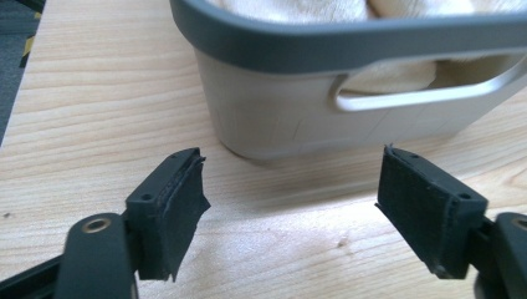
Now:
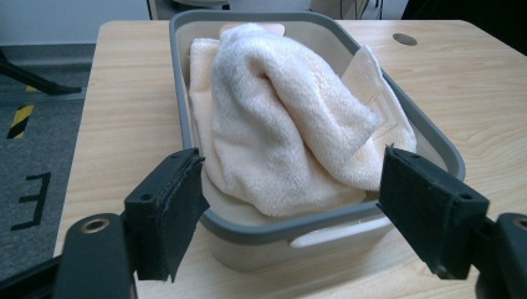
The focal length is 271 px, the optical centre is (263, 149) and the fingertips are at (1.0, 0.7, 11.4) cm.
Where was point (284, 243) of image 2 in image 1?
[324, 94]
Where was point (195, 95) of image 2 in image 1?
out of view
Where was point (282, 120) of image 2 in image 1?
out of view
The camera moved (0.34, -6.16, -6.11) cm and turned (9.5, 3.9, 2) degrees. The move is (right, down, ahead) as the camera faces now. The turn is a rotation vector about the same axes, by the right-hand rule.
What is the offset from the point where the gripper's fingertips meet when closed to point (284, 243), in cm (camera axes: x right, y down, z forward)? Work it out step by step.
Match in image 1: (324, 94)
Lens distortion: small
Corrected for the turn = (324, 94) rotated by (-9.5, -3.9, -2) degrees = (303, 138)
Shift in y = 138 - 243 = -105 px
Pixels from centre = 138 - 149 = -11 px
Depth = (focal length * move down - pixels from centre * move ahead) / shift = (271 * (-6.16) - (-11) * (-6.11)) / (-105) = (-1669.36 - 67.21) / (-105) = -1736.57 / (-105) = 16.5 cm
Right of the camera = (x - centre x) * depth / focal length = (284 - 263) * 16.5 / 271 = 1.3 cm
Down from the camera = (y - centre y) * depth / focal length = (243 - 149) * 16.5 / 271 = 5.7 cm
From the fingertips = (right, down, depth) - fingertips = (1.3, 5.7, 16.5) - (1.0, 0.7, 11.4) = (0.3, 5.0, 5.1) cm
Is that point where the fingertips would close? no
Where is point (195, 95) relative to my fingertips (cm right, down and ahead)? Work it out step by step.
Match in image 1: out of view, so can't triangulate
Depth by eye ≈ 31.2 cm
Right of the camera = (x - centre x) * depth / focal length = (195 - 263) * 31.2 / 271 = -7.8 cm
Down from the camera = (y - centre y) * depth / focal length = (95 - 149) * 31.2 / 271 = -6.2 cm
From the fingertips = (right, down, depth) - fingertips = (-7.8, -6.2, 31.2) - (1.0, 0.7, 11.4) = (-8.8, -6.9, 19.8) cm
Is that point where the fingertips would close? no
